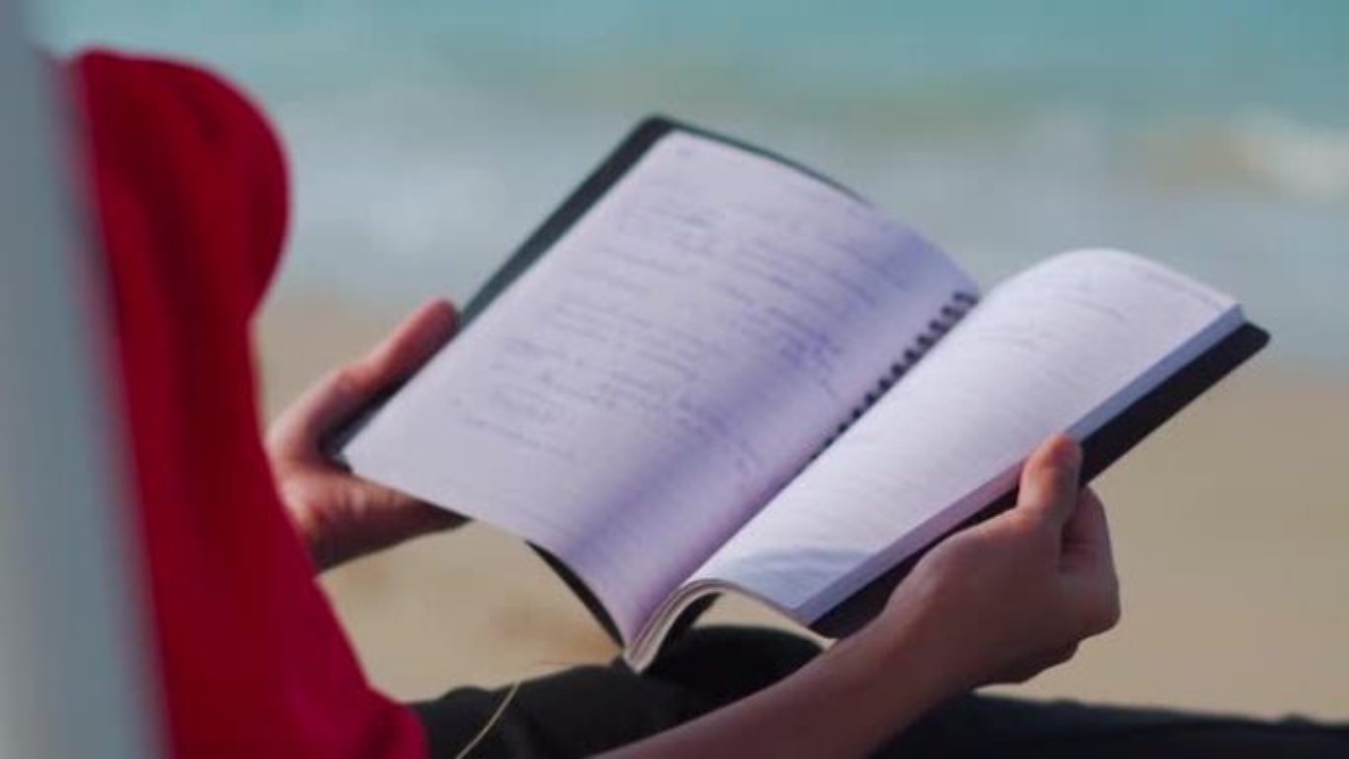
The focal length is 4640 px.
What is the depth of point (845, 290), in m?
1.62
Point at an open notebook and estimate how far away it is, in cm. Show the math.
Location: (776, 387)
Opposite edges: (342, 450), (1265, 340)
Span in the image = sqrt((1265 - 342)^2 + (450 - 340)^2) = 930 px
Physical span: about 32.0 cm
Depth = focal length * physical span / span in the image = 4640 * 32.0 / 930 = 159.7 cm
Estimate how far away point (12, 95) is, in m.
0.95
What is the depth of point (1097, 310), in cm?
157.0
